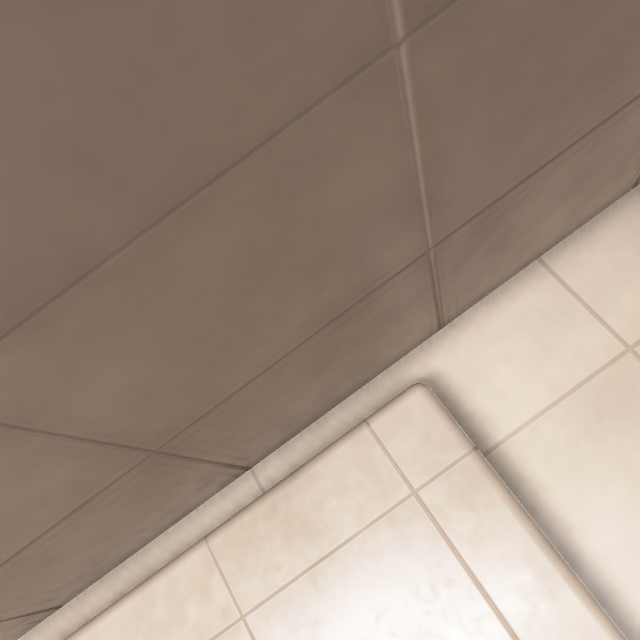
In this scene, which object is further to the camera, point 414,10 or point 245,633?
point 245,633

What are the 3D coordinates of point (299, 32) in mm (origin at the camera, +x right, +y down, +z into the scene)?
(-11, -160, 294)

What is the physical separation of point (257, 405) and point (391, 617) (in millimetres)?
333

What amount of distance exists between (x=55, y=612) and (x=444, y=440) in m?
0.72

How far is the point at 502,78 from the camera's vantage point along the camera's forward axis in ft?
1.43

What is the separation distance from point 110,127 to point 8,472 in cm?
35.7

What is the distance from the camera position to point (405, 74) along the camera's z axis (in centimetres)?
36.7

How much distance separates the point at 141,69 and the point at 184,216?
0.354 feet

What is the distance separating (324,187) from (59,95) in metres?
0.21

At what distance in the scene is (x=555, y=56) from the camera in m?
0.45

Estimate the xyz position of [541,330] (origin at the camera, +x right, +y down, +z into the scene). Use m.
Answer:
(0.355, 0.017, 0.845)

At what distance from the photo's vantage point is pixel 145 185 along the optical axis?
1.036 ft

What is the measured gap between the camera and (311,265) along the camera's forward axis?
0.49 m

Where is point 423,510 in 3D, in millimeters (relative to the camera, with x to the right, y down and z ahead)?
(144, 264, 731)

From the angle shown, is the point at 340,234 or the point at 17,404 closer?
the point at 17,404

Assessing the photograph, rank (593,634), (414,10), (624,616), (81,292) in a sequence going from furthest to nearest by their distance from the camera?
1. (624,616)
2. (593,634)
3. (81,292)
4. (414,10)

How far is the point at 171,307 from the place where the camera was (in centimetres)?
42.3

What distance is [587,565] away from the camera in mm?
727

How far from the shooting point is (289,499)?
78.3 centimetres

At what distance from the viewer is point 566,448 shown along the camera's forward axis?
2.561 ft

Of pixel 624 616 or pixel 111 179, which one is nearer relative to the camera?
pixel 111 179

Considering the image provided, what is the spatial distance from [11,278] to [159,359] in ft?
0.57

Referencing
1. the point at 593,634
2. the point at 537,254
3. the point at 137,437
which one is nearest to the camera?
the point at 137,437
